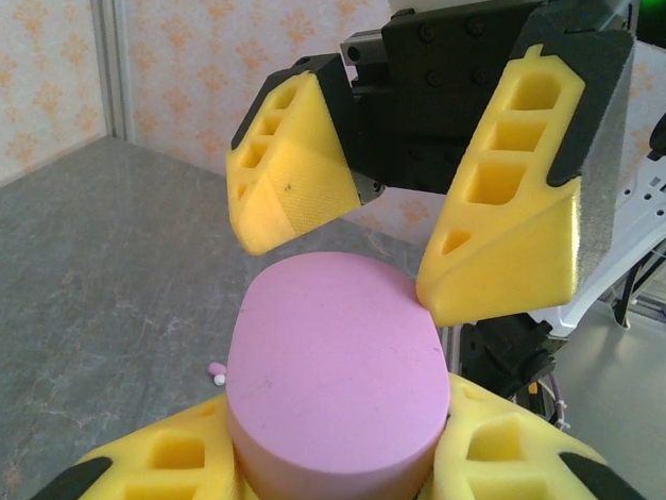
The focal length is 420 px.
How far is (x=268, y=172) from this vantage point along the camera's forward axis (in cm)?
13.4

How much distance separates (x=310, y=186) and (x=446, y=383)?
9.7 cm

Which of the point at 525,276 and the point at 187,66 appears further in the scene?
the point at 187,66

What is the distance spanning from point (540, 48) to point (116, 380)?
19.16 inches

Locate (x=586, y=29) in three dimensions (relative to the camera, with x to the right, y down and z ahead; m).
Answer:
(0.058, -0.051, 0.096)

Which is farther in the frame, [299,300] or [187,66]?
[187,66]

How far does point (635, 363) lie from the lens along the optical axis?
0.658m

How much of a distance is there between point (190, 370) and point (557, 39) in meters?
0.474

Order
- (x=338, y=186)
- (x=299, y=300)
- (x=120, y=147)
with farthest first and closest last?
(x=120, y=147), (x=338, y=186), (x=299, y=300)

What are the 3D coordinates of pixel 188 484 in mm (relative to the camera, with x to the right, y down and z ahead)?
(-20, 33, 58)

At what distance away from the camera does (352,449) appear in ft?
0.194

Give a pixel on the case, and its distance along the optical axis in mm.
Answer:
[334, 367], 70 mm

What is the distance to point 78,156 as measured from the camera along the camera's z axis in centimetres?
74.4

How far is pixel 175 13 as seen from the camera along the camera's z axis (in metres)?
0.704

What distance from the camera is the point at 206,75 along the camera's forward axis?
2.467ft

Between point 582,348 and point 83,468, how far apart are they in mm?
749

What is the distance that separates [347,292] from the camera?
0.087 metres

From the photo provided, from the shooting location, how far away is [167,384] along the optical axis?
0.456 m
